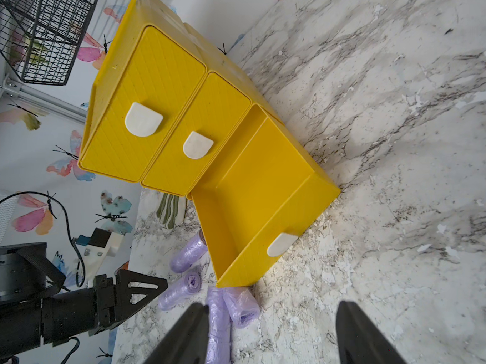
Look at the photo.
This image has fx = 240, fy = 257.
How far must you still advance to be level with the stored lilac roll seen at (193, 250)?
26.3 cm
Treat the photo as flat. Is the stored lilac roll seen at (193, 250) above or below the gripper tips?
Above
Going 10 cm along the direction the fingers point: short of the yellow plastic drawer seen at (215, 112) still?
Yes
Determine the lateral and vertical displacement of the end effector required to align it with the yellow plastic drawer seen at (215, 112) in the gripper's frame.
6.9 cm left / 2.2 cm up
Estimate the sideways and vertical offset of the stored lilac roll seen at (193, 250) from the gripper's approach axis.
12.9 cm left / 20.2 cm down
